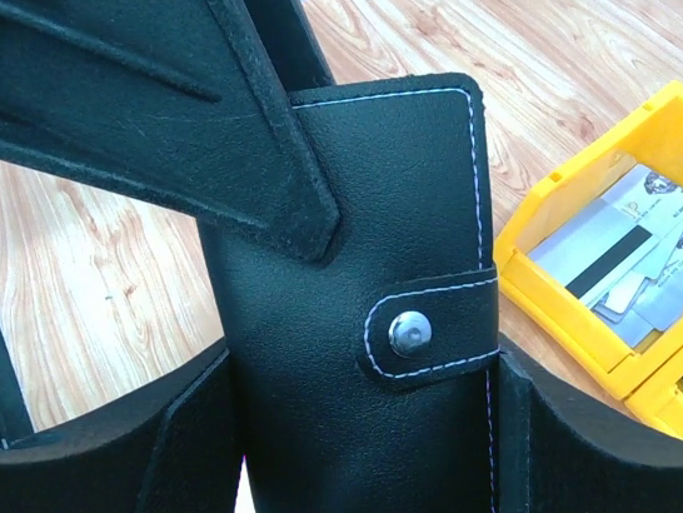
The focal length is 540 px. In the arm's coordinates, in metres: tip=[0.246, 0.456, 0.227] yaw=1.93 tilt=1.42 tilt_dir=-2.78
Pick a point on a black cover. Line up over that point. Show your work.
Black cover: pixel (370, 453)
Where the gripper would land: (372, 345)
Error right in the picture ~ 0.002 m
Error up in the picture ~ -0.035 m
Picture right, in the arm's axes = (cos(yaw), sin(yaw)) = (cos(1.93), sin(1.93)) = (-0.352, 0.936)
Picture up, in the arm's axes = (-sin(yaw), cos(yaw)) = (-0.936, -0.352)
Move = error right * picture right + error up * picture up = 0.002 * (-0.352, 0.936) + (-0.035) * (-0.936, -0.352) = (0.032, 0.014) m
Target = tip + move = (0.246, 0.456) + (0.032, 0.014) = (0.278, 0.470) m
Distance to move = sqrt(0.032**2 + 0.014**2) = 0.035 m
Lined up before moving (within 0.02 m)? 0.035 >= 0.02, so no
